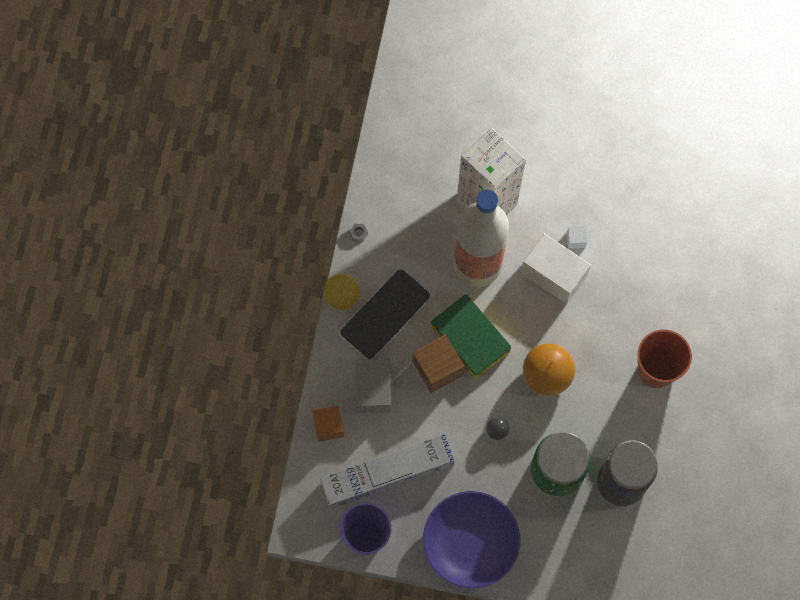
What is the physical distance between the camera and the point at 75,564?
10.926 ft

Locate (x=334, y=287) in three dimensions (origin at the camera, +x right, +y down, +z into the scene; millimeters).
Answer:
(-101, -19, 2766)

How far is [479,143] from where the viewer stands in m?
2.676

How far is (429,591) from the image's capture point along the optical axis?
3318mm

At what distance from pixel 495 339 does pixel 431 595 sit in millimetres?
736

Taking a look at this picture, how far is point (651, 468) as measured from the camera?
2.599 meters

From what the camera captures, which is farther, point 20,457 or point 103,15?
point 103,15

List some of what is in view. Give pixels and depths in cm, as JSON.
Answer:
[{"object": "block", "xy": [438, 363], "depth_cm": 272.9}]

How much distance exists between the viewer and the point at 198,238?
3.513m

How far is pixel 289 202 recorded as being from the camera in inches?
139.17

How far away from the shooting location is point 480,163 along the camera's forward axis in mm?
2667

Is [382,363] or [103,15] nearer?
[382,363]

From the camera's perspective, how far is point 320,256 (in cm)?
350.3

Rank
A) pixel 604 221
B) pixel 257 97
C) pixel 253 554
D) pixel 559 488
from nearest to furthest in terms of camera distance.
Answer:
1. pixel 559 488
2. pixel 604 221
3. pixel 253 554
4. pixel 257 97

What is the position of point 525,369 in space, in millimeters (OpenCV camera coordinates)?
(191, 106, 2732)

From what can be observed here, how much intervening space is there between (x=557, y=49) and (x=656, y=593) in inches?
35.27

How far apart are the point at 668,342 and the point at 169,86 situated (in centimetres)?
132.2

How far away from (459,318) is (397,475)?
0.873 feet
